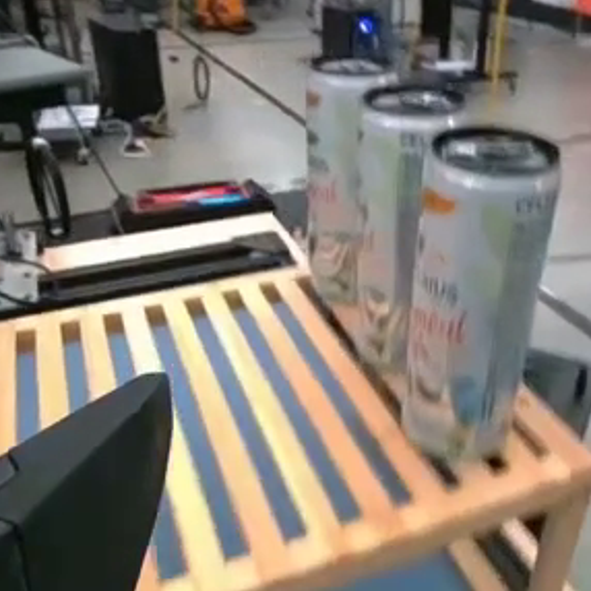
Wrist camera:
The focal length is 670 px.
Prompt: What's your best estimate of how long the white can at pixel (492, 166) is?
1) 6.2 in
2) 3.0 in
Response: 1

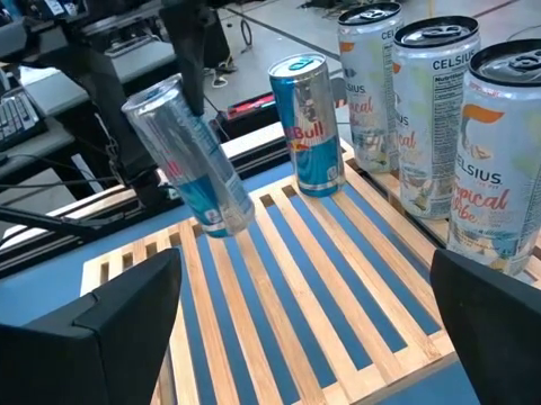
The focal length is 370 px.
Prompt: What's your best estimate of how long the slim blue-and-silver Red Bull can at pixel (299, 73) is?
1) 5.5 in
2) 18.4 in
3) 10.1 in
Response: 1

